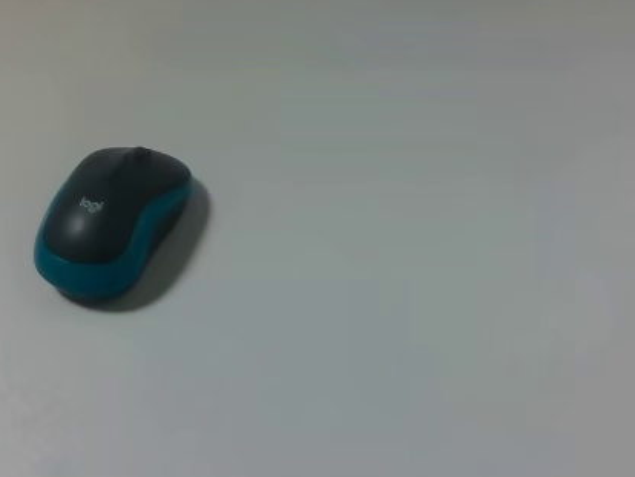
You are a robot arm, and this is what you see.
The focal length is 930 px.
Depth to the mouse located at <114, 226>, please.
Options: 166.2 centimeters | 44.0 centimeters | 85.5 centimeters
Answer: 44.0 centimeters
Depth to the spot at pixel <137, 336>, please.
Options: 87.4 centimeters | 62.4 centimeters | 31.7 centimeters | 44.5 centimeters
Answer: 44.5 centimeters
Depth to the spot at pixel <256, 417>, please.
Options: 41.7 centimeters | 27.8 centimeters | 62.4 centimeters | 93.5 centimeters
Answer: 41.7 centimeters
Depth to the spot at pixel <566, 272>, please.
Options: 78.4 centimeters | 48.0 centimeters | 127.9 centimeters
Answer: 48.0 centimeters
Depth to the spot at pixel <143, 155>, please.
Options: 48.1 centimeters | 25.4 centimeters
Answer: 48.1 centimeters
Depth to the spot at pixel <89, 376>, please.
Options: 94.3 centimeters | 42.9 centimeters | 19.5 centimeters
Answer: 42.9 centimeters
